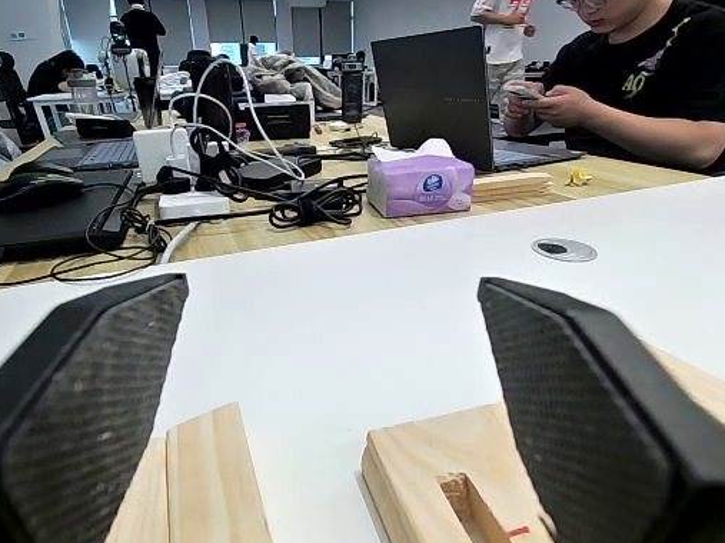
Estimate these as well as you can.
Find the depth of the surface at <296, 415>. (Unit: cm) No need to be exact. Approximately 24 centimetres
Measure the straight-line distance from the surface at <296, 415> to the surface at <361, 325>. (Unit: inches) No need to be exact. Approximately 4 inches
